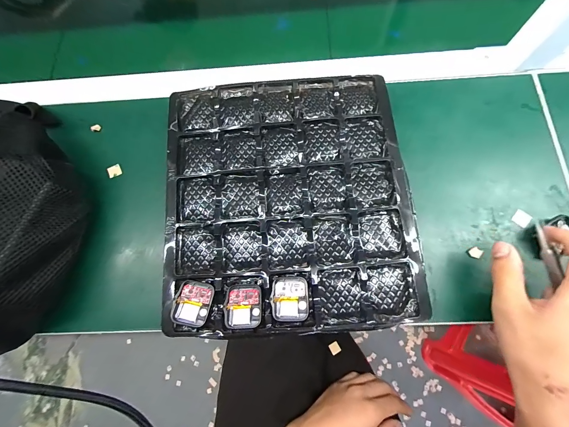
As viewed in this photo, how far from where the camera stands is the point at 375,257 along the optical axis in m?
0.273

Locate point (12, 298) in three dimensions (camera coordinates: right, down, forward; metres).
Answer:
(-0.260, 0.081, 0.251)

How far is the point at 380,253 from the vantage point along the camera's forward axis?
273mm

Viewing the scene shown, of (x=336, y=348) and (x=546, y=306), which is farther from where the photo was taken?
(x=336, y=348)

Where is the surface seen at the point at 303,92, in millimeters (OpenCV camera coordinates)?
(24, -151, 326)

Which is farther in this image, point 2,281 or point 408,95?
point 408,95

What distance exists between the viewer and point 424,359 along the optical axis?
2.890 ft

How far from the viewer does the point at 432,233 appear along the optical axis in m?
0.294

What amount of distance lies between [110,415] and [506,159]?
4.312 ft

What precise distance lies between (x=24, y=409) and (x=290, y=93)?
1.340 m

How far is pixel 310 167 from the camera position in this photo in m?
0.298

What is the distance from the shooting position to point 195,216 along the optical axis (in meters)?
0.294

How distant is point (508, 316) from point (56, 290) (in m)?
0.439

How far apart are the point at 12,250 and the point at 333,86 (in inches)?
14.70

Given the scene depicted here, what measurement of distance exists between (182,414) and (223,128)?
0.967 metres

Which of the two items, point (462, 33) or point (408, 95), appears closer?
point (408, 95)

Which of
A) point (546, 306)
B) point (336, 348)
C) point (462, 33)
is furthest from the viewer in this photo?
point (462, 33)

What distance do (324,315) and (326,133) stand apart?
202 mm

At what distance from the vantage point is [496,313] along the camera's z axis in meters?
0.236

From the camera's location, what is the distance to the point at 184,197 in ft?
0.980

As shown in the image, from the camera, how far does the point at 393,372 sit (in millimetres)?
878

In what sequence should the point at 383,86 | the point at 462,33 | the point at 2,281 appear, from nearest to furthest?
1. the point at 2,281
2. the point at 383,86
3. the point at 462,33

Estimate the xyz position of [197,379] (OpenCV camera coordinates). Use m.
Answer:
(-0.299, 0.570, 0.897)
